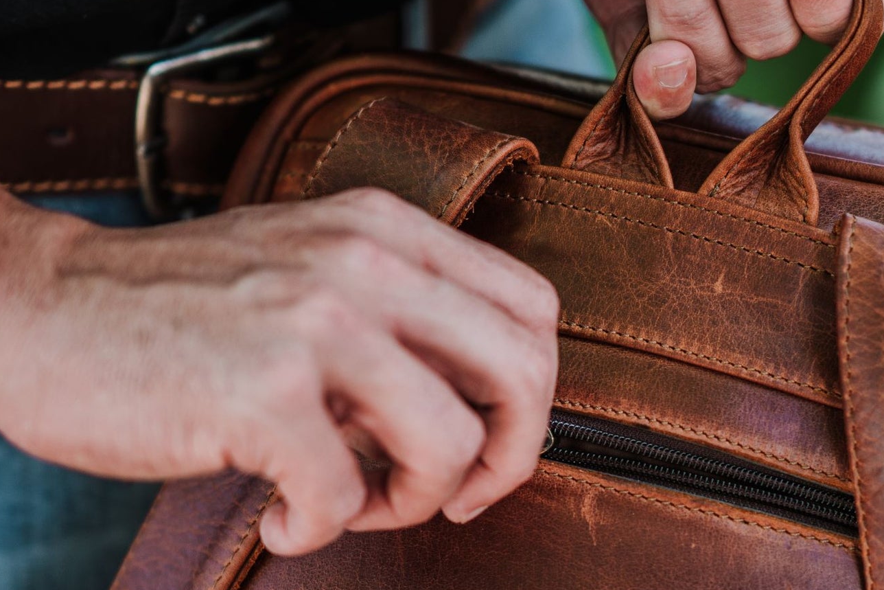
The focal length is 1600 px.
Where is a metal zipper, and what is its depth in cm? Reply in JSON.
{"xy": [694, 471], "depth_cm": 44.8}
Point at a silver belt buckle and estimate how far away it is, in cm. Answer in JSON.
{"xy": [176, 67], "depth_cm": 51.5}
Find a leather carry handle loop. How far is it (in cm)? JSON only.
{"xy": [764, 149], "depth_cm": 45.5}
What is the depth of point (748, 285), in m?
0.45
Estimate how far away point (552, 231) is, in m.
0.46
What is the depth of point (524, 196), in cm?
46.6
